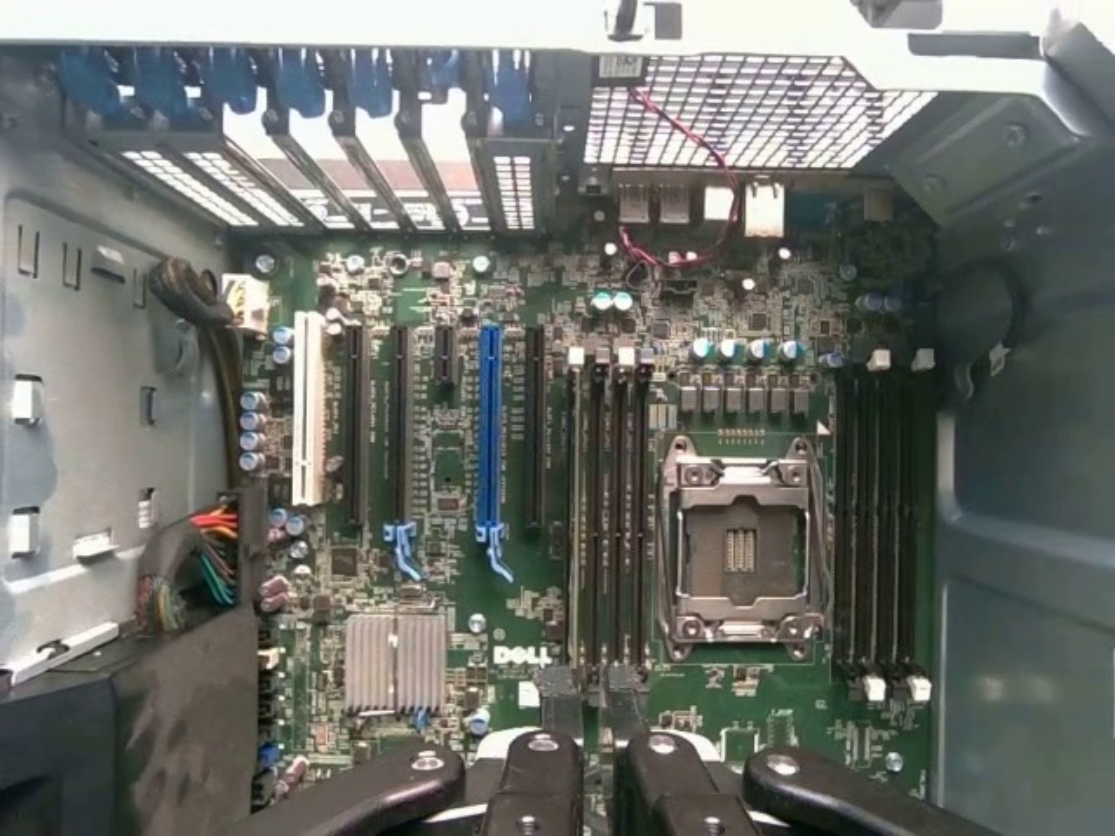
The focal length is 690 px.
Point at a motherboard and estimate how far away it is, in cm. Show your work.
Position in the image: (535, 457)
Edges: (270, 505), (930, 496)
Apparent span = sqrt((930 - 270)^2 + (505 - 496)^2) = 660 px
Real span ≈ 30.7 cm
Distance = focal length * real span / apparent span = 690 * 30.7 / 660 = 32.1 cm
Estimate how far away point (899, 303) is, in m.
0.314
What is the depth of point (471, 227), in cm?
30.9
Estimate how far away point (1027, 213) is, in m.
0.246
